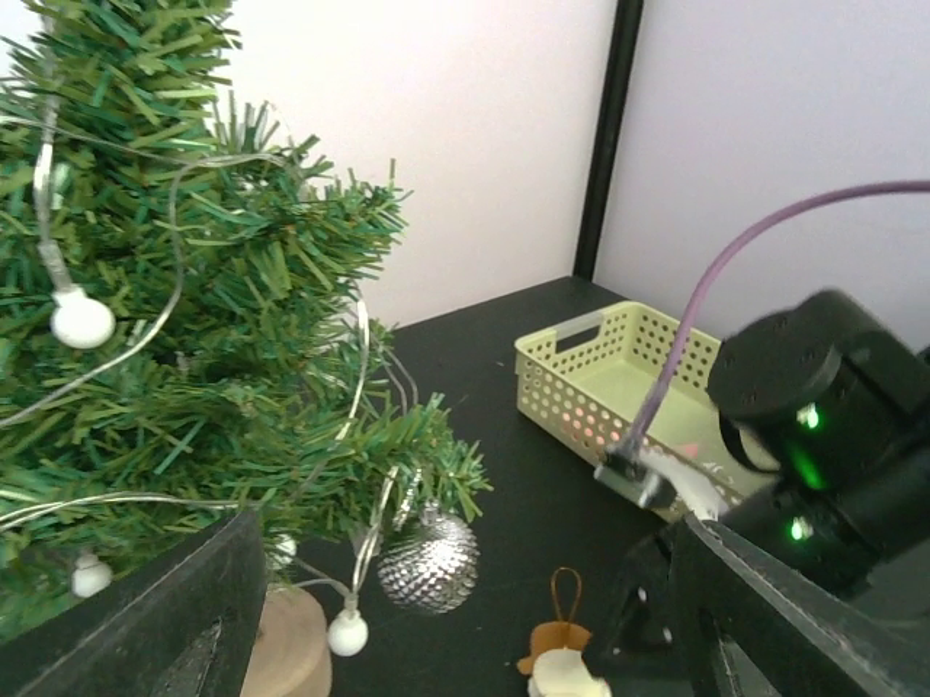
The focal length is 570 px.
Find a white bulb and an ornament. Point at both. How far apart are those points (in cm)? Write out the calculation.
White bulb: pixel (82, 320), depth ≈ 16.6 cm
Ornament: pixel (427, 565), depth ≈ 24.9 cm
Offset across the image ≈ 14.1 cm
Depth offset = 24.9 - 16.6 = 8.3 cm
Distance = √(offset across the image² + depth offset²) = √(14.1² + 8.3²) = 16.4 cm
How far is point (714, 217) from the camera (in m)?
0.836
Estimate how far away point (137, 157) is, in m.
0.176
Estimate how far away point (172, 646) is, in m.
0.068
